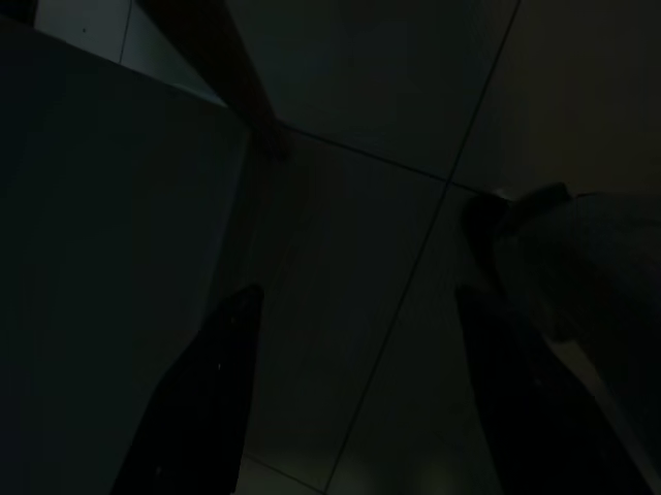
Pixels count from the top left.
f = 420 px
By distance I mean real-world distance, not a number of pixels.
What's the distance between the point at (240, 89) and the point at (614, 250)?
12.5 inches.
What's the distance between the point at (205, 272) and the point at (327, 387)?
11.0 inches.
What's the distance between the point at (568, 207) and the point at (453, 267)?
15.3 inches.
which one is more distant the point at (240, 89) or the point at (327, 387)
The point at (327, 387).
I want to know how far the point at (568, 207) is from the camera.
8.8 inches.
Okay, the point at (453, 267) versus the point at (614, 250): which one's closer to the camera?
The point at (614, 250).
